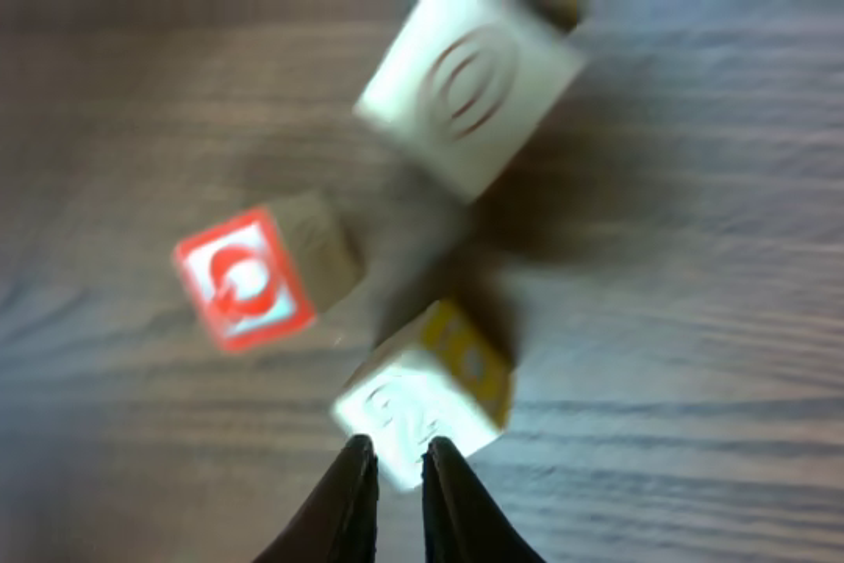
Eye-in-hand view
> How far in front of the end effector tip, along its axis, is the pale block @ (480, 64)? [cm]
Roughly 2.5 centimeters ahead of the tips.
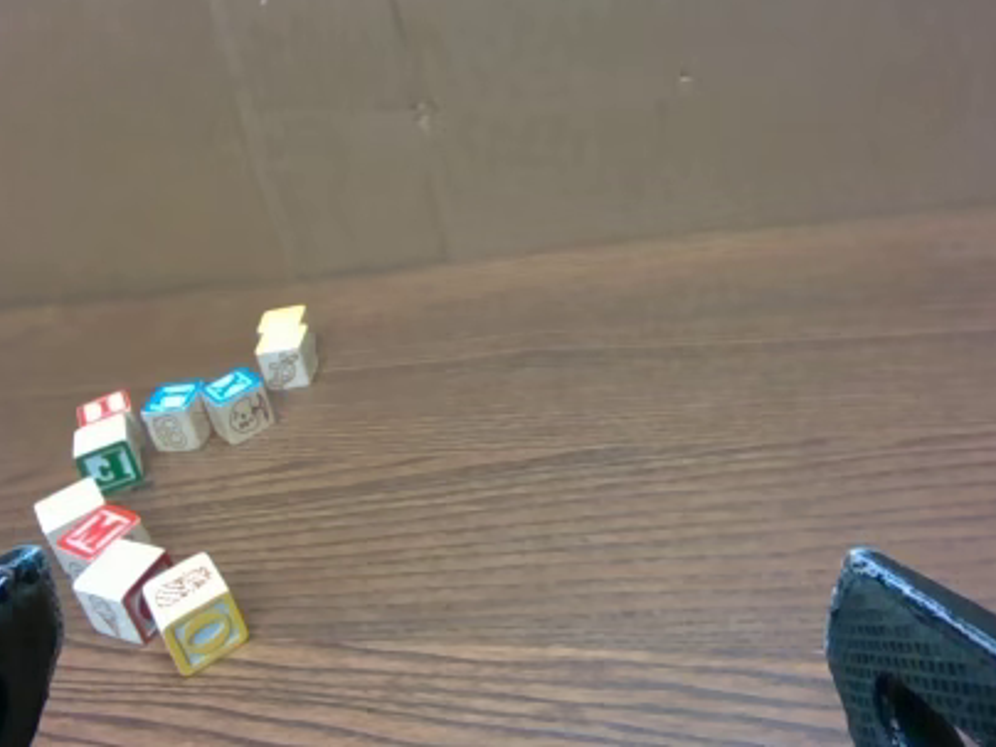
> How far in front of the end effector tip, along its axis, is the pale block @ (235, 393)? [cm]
Roughly 33.0 centimeters ahead of the tips.
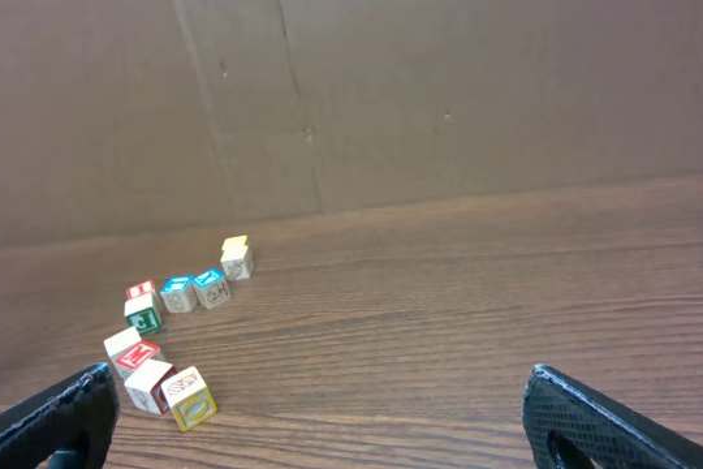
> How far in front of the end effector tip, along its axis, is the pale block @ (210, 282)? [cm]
Roughly 33.1 centimeters ahead of the tips.
